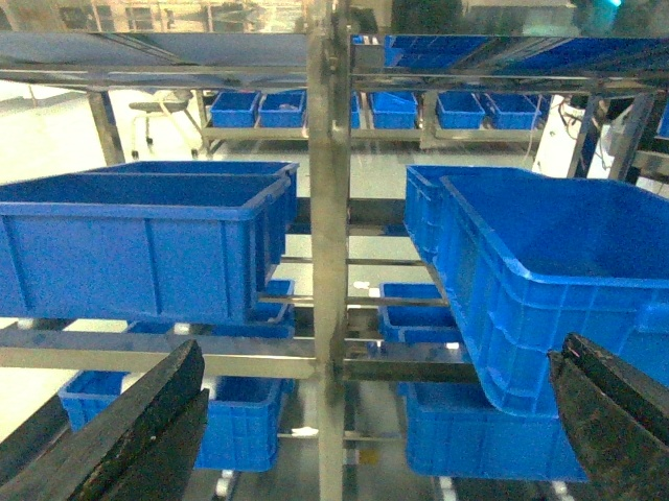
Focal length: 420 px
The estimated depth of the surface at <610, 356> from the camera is 9 cm.
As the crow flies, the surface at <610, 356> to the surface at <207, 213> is 51 cm.
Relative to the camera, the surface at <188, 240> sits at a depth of 56 cm.
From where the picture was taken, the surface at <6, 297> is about 60 cm away.
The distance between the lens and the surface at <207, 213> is 53 cm.
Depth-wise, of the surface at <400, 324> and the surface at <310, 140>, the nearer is the surface at <310, 140>.
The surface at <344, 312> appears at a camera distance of 52 cm.
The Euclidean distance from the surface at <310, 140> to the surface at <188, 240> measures 24 cm.
